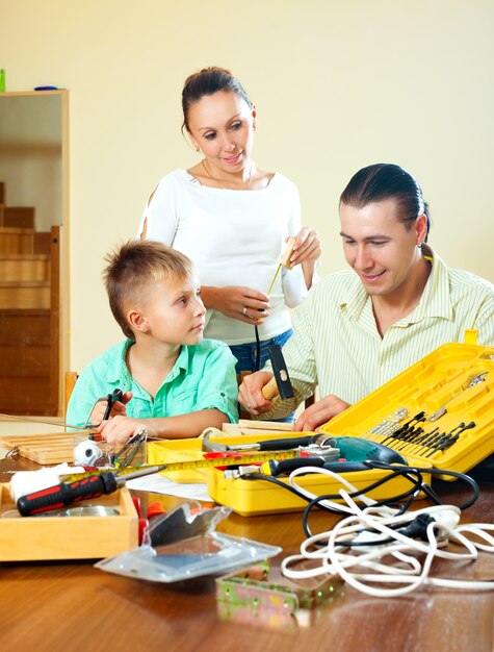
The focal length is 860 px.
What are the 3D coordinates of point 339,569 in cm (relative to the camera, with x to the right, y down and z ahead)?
(9, 23, 82)

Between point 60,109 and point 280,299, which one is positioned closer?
point 280,299

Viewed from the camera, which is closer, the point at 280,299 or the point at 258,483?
the point at 258,483

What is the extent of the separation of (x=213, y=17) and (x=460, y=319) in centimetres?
343

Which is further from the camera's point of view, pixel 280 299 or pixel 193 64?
pixel 193 64

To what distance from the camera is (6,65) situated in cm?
503

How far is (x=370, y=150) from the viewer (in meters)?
4.63

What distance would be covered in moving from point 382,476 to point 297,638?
0.44 meters

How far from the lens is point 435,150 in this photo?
4.54 meters

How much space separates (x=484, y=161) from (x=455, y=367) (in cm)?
321

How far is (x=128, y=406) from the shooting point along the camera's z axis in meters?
2.04

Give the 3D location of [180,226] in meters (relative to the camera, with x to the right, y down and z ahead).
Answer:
(-0.20, -0.30, 2.57)

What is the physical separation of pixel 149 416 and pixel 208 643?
136 centimetres

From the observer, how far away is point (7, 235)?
5121mm

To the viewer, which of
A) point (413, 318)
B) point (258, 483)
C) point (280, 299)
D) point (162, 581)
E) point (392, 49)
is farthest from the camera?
point (392, 49)

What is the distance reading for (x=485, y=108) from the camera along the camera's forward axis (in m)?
4.48

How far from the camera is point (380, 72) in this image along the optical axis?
4.59m

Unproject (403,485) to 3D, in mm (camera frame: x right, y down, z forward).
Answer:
(207, 212, 1143)

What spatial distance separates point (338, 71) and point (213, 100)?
7.89ft

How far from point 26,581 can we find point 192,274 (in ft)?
4.63

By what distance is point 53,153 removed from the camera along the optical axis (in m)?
4.98

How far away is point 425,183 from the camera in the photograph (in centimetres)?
454

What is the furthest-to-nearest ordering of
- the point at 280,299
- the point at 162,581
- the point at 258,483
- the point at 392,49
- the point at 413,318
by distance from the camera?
1. the point at 392,49
2. the point at 280,299
3. the point at 413,318
4. the point at 258,483
5. the point at 162,581
